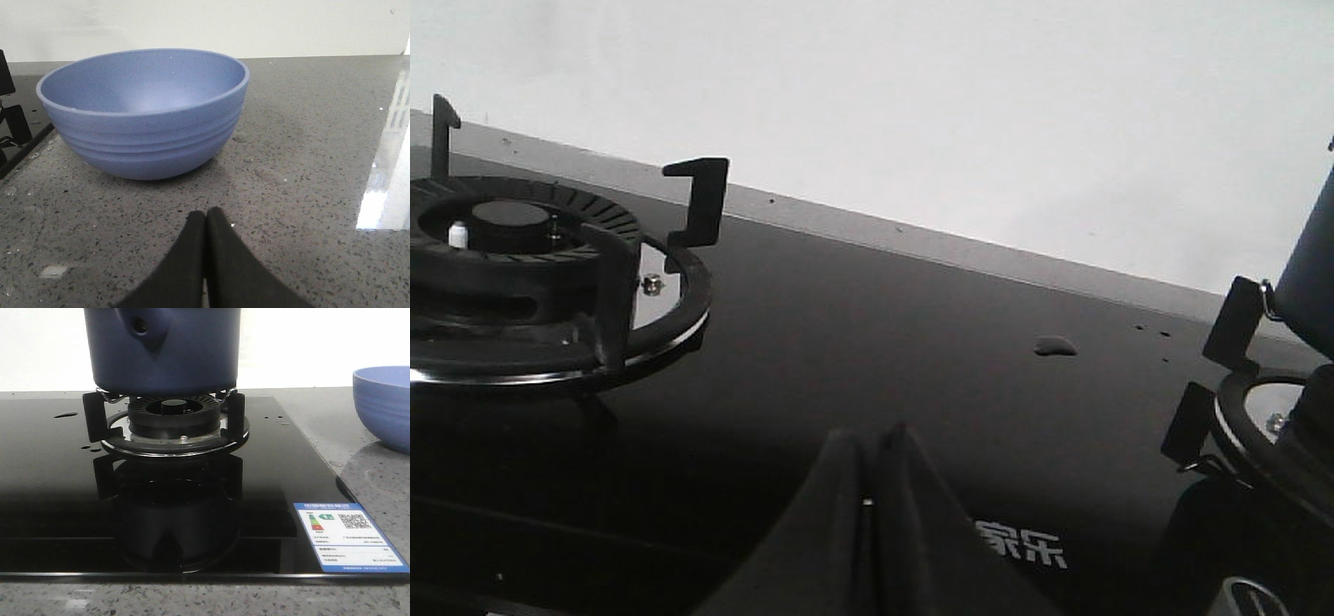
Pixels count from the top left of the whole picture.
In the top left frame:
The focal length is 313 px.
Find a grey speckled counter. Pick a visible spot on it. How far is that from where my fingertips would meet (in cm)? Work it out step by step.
Where the fingertips would meet: pixel (209, 232), depth ≈ 11.7 cm
Grey speckled counter: pixel (307, 147), depth ≈ 27.5 cm
Ahead = object depth − fingertip depth = 27.5 − 11.7 = 15.8 cm
Right of the fingertips ≈ 8.7 cm
Down from the fingertips ≈ -3.1 cm
Straight-line distance = √(ahead² + right² + down²) = √(15.8² + 8.7² + (-3.1)²) = 18.3 cm
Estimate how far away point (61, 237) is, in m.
0.191
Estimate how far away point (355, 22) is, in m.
0.516
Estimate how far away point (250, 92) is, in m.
0.399
